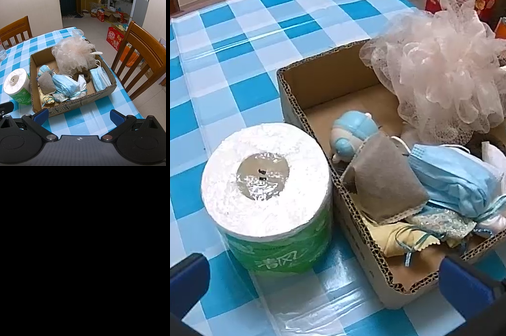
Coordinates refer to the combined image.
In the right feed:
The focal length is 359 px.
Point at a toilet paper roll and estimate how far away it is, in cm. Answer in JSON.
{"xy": [267, 191], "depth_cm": 25.0}
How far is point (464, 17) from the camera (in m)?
0.32
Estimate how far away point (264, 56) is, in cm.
48.6
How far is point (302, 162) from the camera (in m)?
0.26
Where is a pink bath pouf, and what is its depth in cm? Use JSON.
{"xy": [449, 76], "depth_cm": 30.5}
